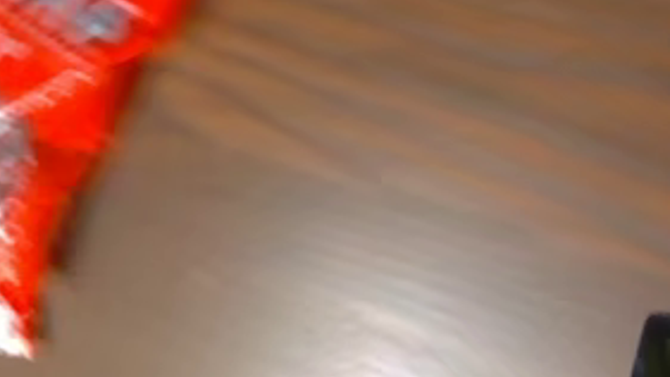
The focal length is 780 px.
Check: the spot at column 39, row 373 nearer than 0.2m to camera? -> no
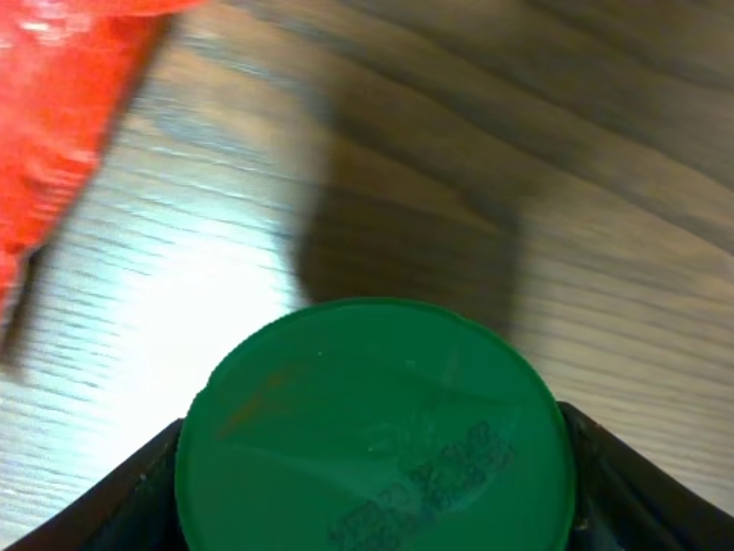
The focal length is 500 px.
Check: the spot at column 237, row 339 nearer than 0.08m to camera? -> no
